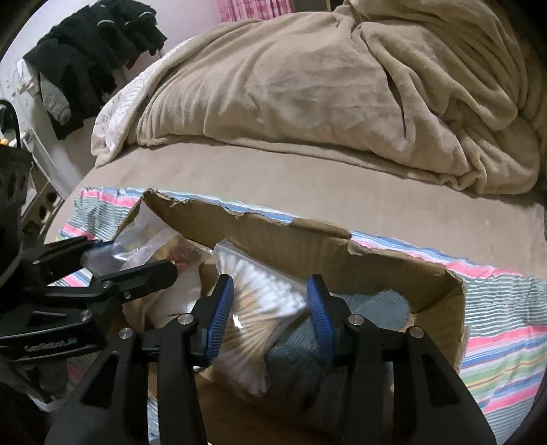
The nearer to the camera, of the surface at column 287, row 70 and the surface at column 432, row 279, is the surface at column 432, row 279.
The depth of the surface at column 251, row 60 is 0.259 m.
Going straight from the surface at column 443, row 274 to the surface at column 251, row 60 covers 0.357 m.
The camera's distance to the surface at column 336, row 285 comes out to 0.140 m.
